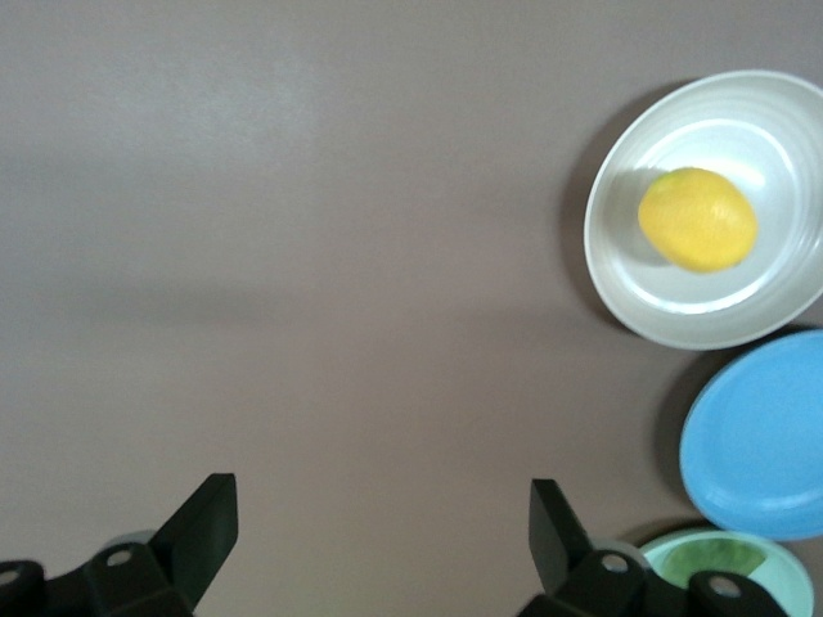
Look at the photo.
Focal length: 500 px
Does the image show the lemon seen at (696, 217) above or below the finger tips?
In the image, the lemon seen at (696, 217) is above the finger tips.

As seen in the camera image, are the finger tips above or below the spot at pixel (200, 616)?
The finger tips appear above the spot at pixel (200, 616) in the camera image.

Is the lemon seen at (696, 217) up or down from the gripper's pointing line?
Shift up.

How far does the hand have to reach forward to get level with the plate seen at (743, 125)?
Around 20.4 cm forward.

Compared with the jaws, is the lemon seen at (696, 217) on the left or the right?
right

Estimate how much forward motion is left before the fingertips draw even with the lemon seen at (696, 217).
Looks like 16.6 cm.

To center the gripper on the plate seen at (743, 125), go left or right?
Right, judging by the image.

